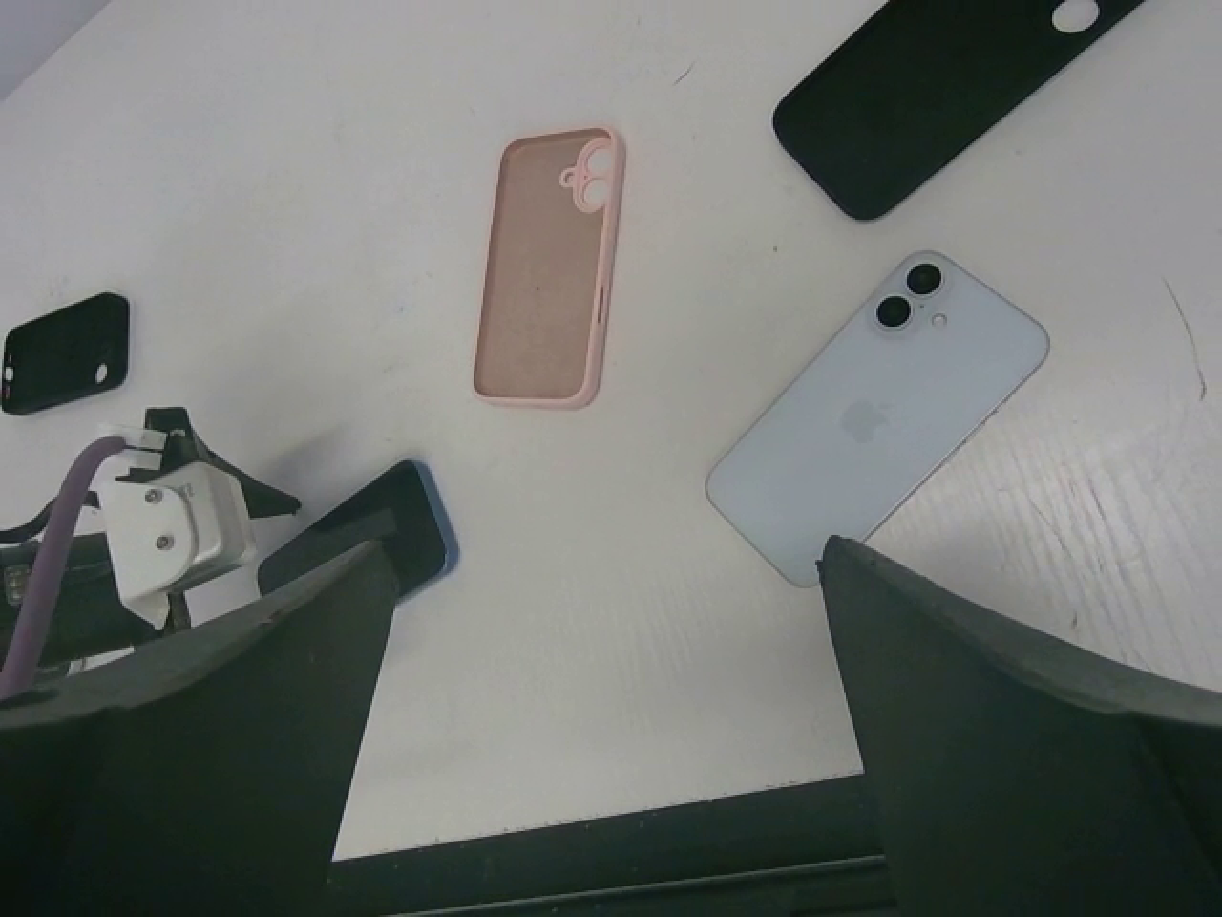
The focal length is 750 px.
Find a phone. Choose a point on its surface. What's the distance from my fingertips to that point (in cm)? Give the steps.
Where the fingertips would meet: pixel (606, 556), depth ≈ 14.9 cm
Phone: pixel (936, 348), depth ≈ 31.0 cm
Forward = object depth − fingertip depth = 31.0 − 14.9 = 16.1 cm
Right of the fingertips ≈ 13.7 cm
Down from the fingertips ≈ -6.8 cm
Straight-line distance = √(forward² + right² + down²) = √(16.1² + 13.7² + (-6.8)²) = 22.2 cm
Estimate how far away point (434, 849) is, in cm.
39.8
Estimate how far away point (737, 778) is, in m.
0.332
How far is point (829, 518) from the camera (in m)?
0.322
